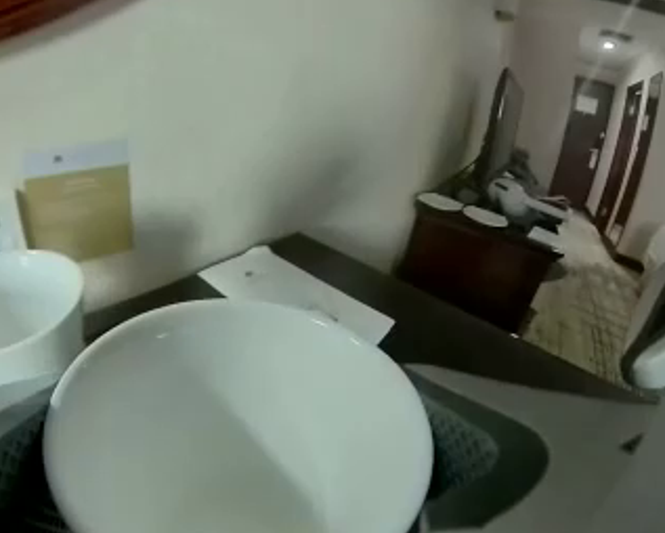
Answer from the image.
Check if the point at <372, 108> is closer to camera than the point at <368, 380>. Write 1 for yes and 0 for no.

0

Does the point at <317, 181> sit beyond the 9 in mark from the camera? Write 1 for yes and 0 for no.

1

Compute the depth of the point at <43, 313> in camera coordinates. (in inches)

5.4 in

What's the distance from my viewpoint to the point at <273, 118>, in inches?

15.4 in

